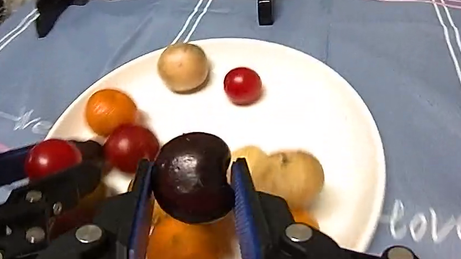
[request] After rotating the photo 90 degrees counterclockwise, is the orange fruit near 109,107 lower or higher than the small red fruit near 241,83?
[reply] Lower.
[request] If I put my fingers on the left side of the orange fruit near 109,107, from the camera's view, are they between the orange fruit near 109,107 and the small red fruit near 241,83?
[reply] No.
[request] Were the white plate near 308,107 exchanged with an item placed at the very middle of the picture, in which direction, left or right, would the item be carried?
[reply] Right.
